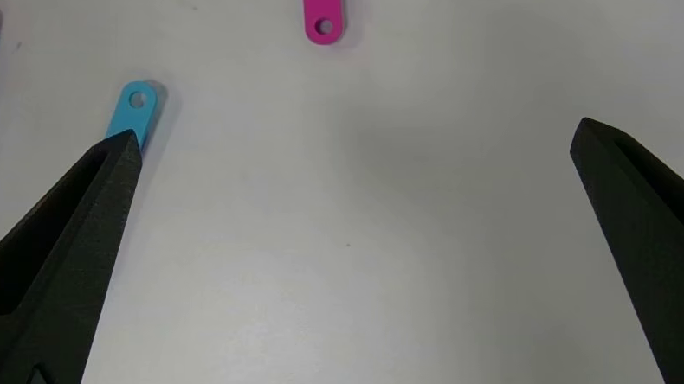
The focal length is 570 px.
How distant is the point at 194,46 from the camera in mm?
307

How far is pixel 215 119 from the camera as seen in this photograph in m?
0.304

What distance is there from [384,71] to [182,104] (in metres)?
0.112

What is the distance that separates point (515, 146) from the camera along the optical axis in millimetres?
299

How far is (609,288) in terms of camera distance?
294 mm

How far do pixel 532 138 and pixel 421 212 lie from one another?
7.0cm

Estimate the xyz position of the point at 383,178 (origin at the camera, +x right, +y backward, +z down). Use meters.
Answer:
(0.021, -0.300, -0.007)

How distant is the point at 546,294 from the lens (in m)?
0.295

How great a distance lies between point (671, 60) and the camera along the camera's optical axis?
0.981 feet

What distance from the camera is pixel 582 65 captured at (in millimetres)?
300

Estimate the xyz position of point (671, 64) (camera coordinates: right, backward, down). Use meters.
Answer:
(0.172, -0.299, -0.067)

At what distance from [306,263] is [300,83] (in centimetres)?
9.7

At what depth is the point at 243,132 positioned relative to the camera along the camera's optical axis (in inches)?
11.95

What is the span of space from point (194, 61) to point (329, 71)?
75mm

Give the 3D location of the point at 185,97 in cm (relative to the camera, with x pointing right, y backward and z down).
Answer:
(-8.7, -30.5, -5.2)

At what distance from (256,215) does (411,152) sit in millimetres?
89

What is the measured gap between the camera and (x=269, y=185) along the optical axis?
0.302 meters

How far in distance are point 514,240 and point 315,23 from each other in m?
0.153
